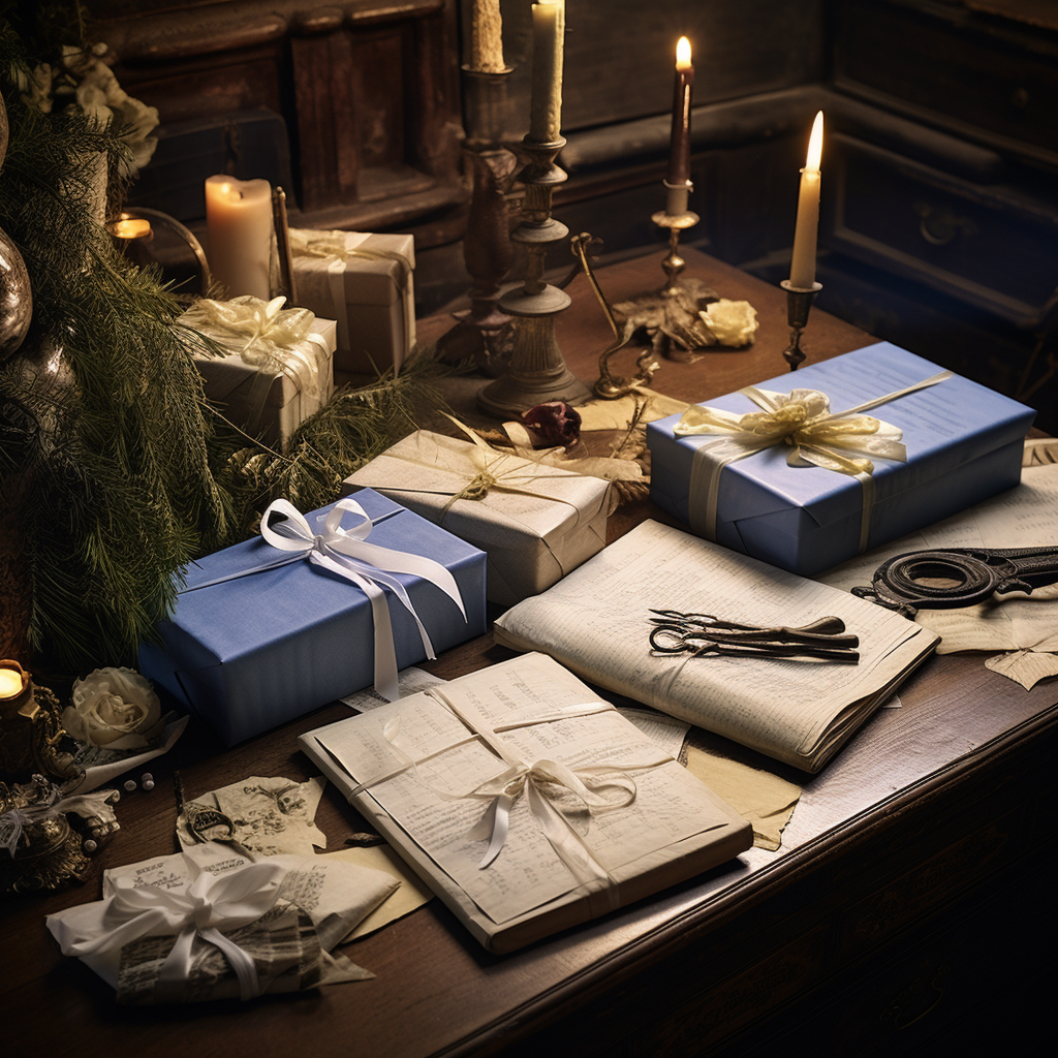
depth to the document page with writing near (535, 832): 1.1 m
distance camera to the blue wrapped gift box near (831, 500): 1.3 m
the spot at pixel (373, 14) camera range: 1.6 m
depth reading for the ornate candle holder near (484, 225): 1.6 m
the white ribbon bow on package near (354, 569) to the blue wrapped gift box near (831, 500) straight line: 0.3 m
